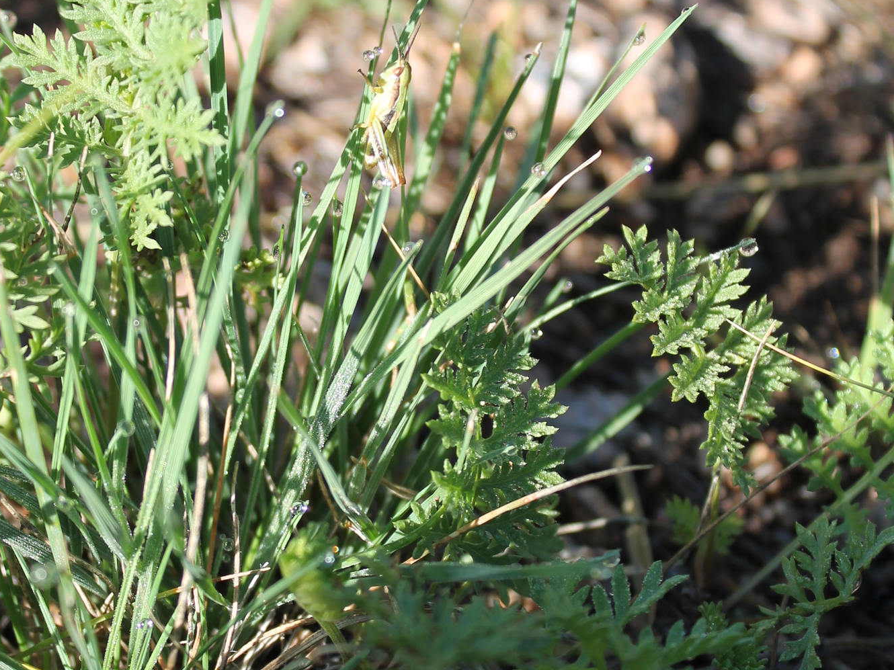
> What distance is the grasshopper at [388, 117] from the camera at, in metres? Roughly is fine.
0.24
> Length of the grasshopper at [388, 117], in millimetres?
26
